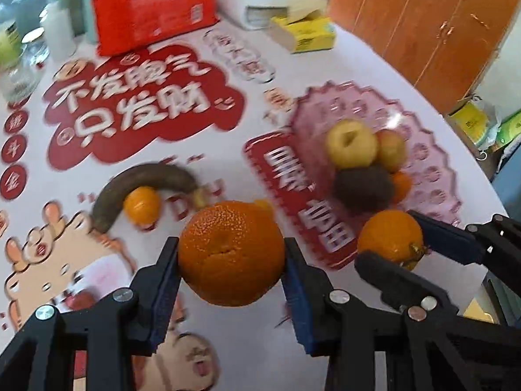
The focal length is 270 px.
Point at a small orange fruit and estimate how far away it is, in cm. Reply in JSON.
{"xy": [232, 244], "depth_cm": 9.6}
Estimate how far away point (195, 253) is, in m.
0.097
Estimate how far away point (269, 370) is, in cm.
21.7
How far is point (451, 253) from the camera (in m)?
0.107
